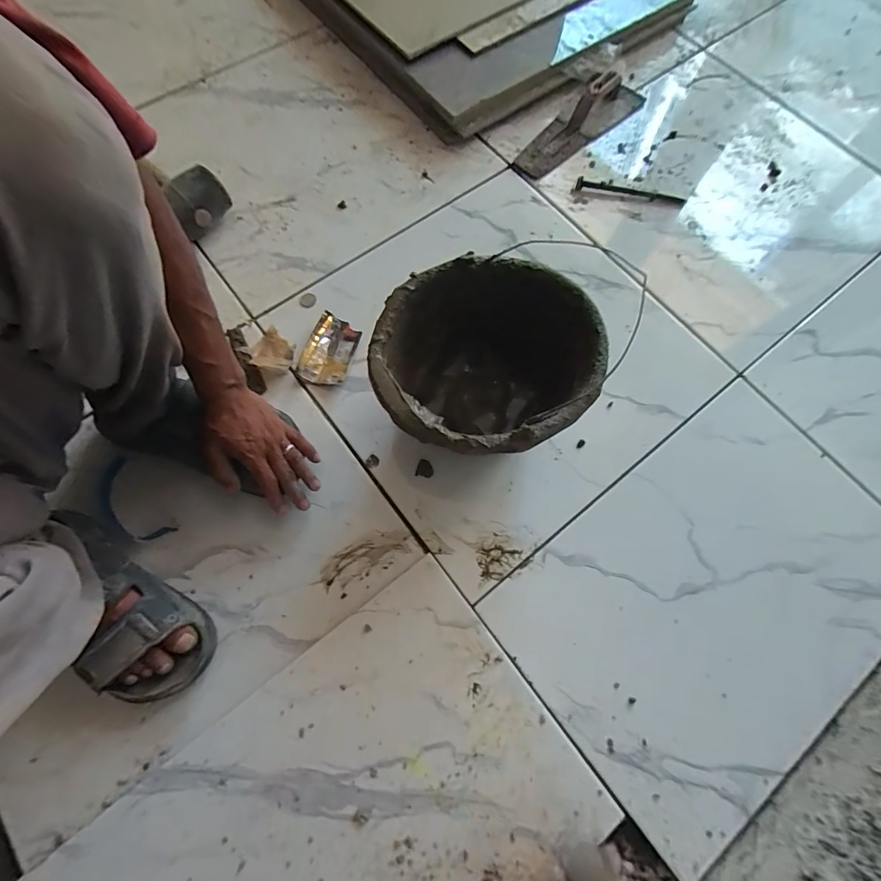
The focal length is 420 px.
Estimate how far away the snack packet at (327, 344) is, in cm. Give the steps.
Edges: (346, 321), (313, 384)
Physical size ≈ 9.9 cm
Size in pixels = √((346 - 313)² + (384 - 321)²) = 71 px
Depth = focal length × physical size / size in pixels = 420 × 9.9 / 71 = 58.6 cm
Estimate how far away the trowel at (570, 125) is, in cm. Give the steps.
Edges: (514, 169), (628, 87)
Physical size ≈ 24.9 cm
Size in pixels = √((628 - 514)² + (169 - 87)²) = 140 px
Depth = focal length × physical size / size in pixels = 420 × 24.9 / 140 = 74.7 cm
